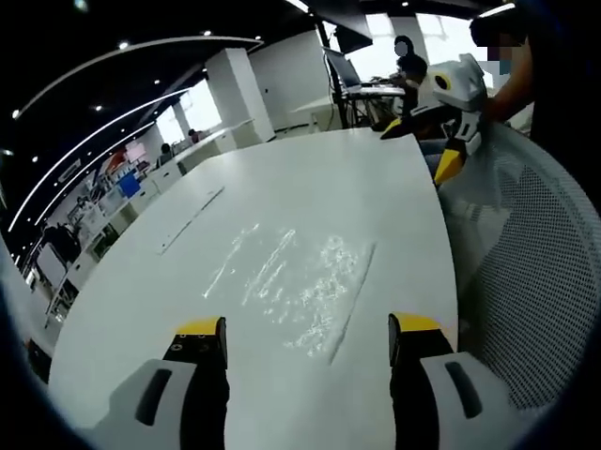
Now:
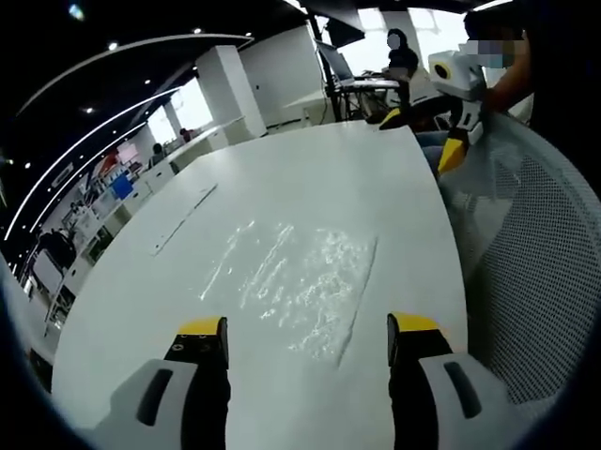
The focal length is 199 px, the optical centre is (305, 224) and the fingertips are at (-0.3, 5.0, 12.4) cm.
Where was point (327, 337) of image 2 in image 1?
[321, 336]
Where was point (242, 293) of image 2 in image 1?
[244, 292]
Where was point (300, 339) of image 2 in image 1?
[296, 338]
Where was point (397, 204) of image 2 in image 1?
[397, 212]
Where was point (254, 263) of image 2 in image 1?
[256, 265]
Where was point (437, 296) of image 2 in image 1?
[430, 300]
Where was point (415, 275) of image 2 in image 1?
[410, 280]
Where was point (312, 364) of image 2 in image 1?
[310, 362]
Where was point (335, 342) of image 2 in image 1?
[329, 341]
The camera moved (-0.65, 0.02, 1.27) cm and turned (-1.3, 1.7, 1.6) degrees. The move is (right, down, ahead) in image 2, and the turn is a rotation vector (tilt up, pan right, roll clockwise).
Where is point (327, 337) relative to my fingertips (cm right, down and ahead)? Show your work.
Same point in image 1: (321, 336)
Lens distortion: too large to triangulate
Estimated depth ≈ 17.4 cm
Right of the camera ≈ 2.1 cm
Down from the camera ≈ 11.2 cm
From the fingertips = (right, down, depth) − fingertips = (2.1, 11.2, 17.4) − (-0.3, 5.0, 12.4) = (2.4, 6.2, 5.0) cm
If I closed now, would that point be between the fingertips? no
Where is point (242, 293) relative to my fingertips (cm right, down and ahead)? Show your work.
Same point in image 1: (244, 292)
Lens distortion: small
With the camera's turn undone = (244, 292) rotated by (1.3, -1.7, -1.6) degrees = (240, 289)
Shift in y = 289 − 293 = -4 px, too small to triangulate
Estimated depth ≈ 24.2 cm
Right of the camera ≈ -8.3 cm
Down from the camera ≈ 9.1 cm
From the fingertips = (right, down, depth) − fingertips = (-8.3, 9.1, 24.2) − (-0.3, 5.0, 12.4) = (-8.0, 4.1, 11.8) cm
If I closed now, would that point be between the fingertips? no
